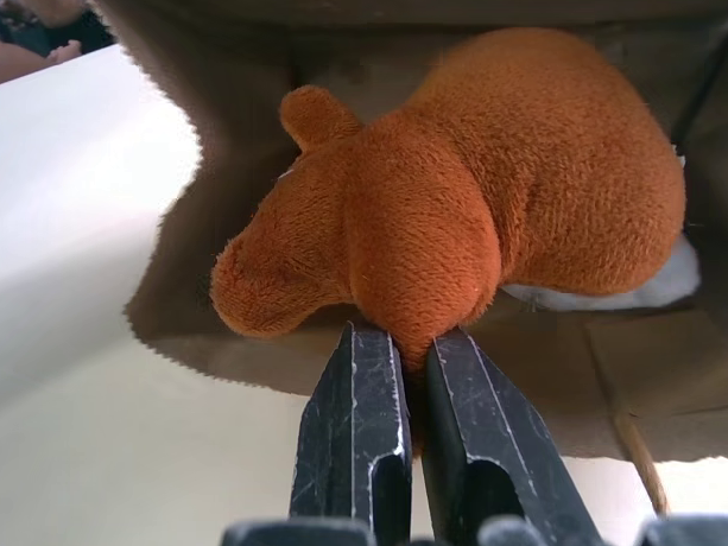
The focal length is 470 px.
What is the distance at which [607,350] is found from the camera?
0.140 m

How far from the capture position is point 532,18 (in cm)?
12.1

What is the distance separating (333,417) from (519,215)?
0.055 meters

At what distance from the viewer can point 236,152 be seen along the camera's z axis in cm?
14.6

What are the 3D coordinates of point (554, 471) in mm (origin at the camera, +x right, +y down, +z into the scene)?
(24, 25, 59)

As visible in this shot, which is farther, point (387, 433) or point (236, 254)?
point (236, 254)

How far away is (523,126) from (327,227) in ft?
0.144

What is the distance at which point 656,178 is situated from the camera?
95 millimetres

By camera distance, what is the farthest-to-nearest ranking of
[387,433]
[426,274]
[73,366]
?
1. [73,366]
2. [426,274]
3. [387,433]

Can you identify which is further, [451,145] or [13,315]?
[13,315]

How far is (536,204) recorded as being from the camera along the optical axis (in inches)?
3.71

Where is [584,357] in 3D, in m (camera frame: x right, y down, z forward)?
(0.065, 0.025, 0.138)

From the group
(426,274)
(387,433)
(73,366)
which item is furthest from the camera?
(73,366)

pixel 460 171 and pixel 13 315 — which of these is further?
pixel 13 315

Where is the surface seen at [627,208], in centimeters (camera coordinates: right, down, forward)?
(5.3, -1.3, 9.4)

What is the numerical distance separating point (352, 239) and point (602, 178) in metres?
0.052

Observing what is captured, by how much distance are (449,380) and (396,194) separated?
37 millimetres

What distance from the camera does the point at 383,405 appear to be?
6.6 centimetres

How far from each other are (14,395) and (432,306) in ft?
0.703

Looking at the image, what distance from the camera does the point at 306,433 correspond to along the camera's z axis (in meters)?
0.068

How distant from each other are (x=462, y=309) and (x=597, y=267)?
0.033m

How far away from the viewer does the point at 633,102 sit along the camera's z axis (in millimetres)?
98

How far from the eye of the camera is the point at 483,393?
6.9 cm
